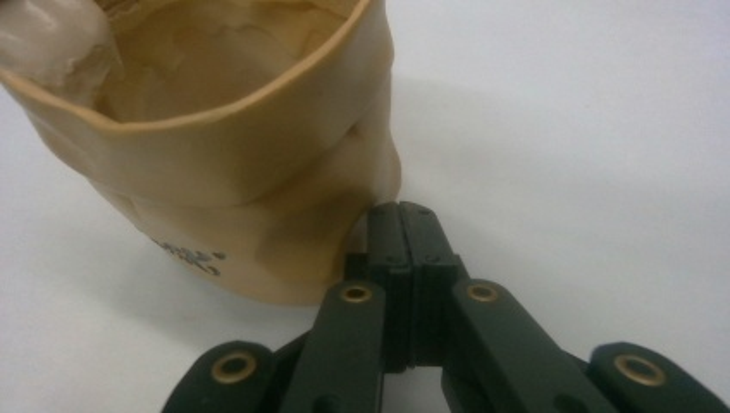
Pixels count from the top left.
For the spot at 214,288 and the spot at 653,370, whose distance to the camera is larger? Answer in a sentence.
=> Comparing the spot at 214,288 with the spot at 653,370, the object at greater depth is the spot at 214,288.
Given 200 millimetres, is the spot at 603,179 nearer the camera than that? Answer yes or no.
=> Yes.
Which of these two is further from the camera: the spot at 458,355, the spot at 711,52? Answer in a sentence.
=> Comparing the spot at 711,52 and the spot at 458,355, the more distant object is the spot at 711,52.
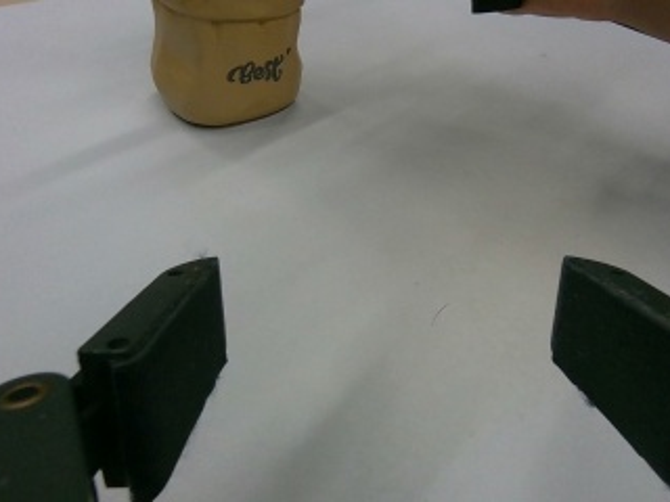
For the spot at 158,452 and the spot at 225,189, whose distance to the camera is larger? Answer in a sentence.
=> Comparing the spot at 158,452 with the spot at 225,189, the object at greater depth is the spot at 225,189.
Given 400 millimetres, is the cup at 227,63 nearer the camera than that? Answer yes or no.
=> Yes.
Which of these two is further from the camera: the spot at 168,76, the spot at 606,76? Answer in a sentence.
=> Comparing the spot at 606,76 and the spot at 168,76, the more distant object is the spot at 606,76.
